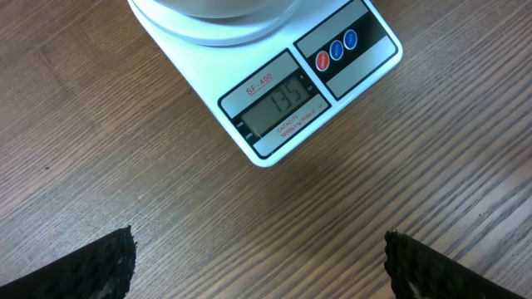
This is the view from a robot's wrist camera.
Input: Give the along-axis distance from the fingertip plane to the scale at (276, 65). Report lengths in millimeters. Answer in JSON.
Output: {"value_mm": 137}
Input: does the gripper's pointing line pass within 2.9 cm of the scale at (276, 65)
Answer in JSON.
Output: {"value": false}
